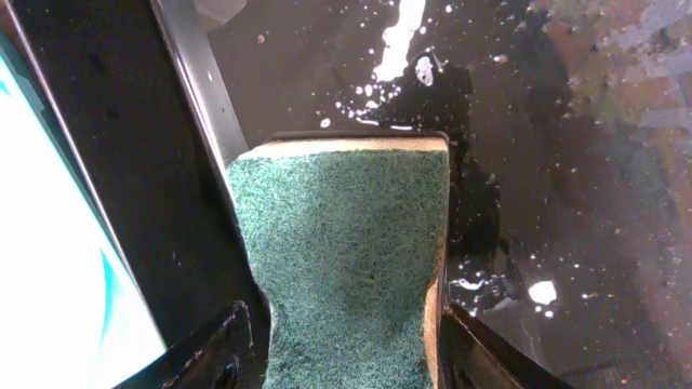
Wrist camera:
- From where this photo was taken, how far away is the surface at column 177, row 160? Measure in inches. Just the number.
= 4.2
- Please tell me whether the surface at column 536, row 67 or the surface at column 61, row 169 is farther from the camera.
= surface at column 61, row 169
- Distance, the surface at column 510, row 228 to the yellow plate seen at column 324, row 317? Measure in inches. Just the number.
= Not in the image.
- Can you tell if the green sponge seen at column 346, row 238 is more than 1 inch away from the camera? Write 1 for yes and 0 for no.
= 1
